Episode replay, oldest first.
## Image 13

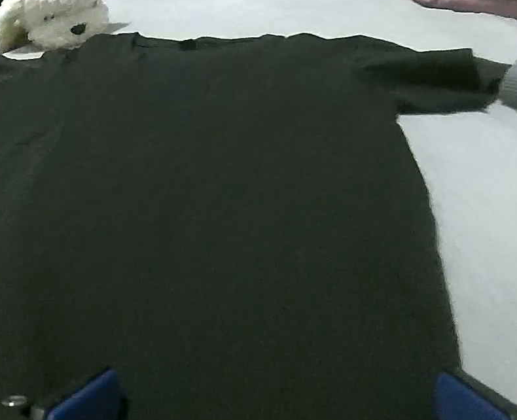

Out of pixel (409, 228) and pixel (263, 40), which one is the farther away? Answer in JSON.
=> {"answer": "pixel (263, 40)"}
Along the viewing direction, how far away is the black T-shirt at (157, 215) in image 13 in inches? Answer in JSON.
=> {"answer_in": 8.9}
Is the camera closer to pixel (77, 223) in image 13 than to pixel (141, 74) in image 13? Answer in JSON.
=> {"answer": true}
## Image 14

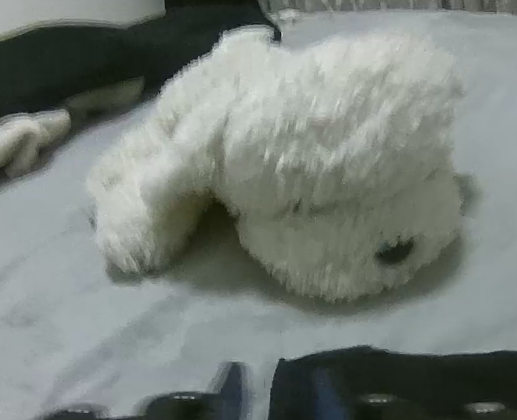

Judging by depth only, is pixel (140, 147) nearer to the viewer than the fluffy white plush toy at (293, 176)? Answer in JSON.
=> {"answer": false}
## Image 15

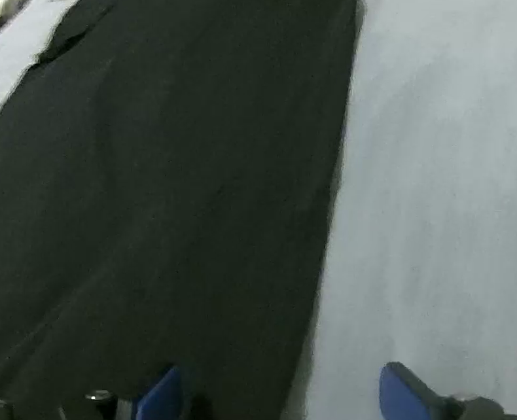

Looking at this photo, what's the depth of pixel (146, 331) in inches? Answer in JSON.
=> {"answer_in": 7.8}
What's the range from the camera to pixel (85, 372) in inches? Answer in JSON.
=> {"answer_in": 7.6}
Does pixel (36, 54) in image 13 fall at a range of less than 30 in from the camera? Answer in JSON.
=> {"answer": true}
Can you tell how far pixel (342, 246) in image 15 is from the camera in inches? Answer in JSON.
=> {"answer_in": 7.2}
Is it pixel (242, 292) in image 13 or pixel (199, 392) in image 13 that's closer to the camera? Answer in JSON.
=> {"answer": "pixel (199, 392) in image 13"}
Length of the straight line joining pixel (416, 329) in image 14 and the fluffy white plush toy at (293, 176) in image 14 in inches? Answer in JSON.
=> {"answer_in": 3.4}
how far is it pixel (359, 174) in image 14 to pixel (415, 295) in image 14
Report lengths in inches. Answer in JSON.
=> {"answer_in": 2.7}
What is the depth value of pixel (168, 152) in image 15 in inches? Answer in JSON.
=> {"answer_in": 10.7}
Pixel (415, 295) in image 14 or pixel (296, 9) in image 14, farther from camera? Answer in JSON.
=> {"answer": "pixel (296, 9) in image 14"}
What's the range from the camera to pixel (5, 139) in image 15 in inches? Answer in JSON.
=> {"answer_in": 17.0}
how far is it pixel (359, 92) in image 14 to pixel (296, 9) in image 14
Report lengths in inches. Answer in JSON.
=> {"answer_in": 84.1}
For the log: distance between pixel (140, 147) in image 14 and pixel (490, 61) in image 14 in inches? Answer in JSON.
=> {"answer_in": 18.8}
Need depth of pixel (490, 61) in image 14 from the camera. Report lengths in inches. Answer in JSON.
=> {"answer_in": 22.7}
